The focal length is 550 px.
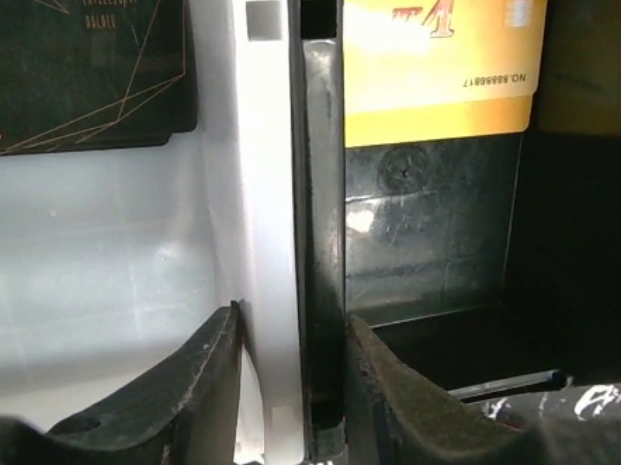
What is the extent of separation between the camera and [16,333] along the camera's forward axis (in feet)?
0.61

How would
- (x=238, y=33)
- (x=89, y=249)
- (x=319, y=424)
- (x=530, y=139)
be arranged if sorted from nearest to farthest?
(x=238, y=33), (x=319, y=424), (x=89, y=249), (x=530, y=139)

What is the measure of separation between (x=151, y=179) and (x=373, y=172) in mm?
78

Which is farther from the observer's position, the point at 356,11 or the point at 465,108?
the point at 465,108

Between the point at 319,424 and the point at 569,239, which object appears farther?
the point at 569,239

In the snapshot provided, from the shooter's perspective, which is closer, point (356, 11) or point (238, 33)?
point (238, 33)

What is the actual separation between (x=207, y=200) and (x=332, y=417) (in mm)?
89

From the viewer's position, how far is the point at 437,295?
225 mm

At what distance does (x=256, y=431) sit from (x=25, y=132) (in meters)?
0.11

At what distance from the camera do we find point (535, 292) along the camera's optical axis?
213 mm

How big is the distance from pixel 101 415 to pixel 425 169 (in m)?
0.15

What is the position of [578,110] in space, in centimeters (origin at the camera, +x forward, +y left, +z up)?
(18.5, -8.9, 4.1)

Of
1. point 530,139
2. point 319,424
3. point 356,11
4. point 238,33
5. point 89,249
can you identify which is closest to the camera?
point 238,33

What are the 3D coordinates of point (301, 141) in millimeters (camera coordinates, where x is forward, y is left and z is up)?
(117, 2, 19)

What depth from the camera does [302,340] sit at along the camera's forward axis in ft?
0.43

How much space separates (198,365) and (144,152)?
103 millimetres

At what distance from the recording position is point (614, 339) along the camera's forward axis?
0.18 metres

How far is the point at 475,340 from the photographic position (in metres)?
0.21

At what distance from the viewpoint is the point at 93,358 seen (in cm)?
19.7

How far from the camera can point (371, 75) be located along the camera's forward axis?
17.5 centimetres

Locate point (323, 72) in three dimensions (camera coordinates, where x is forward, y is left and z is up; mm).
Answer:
(114, -3, 33)

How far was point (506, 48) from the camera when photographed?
0.19m

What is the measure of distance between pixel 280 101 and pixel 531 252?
0.14 meters
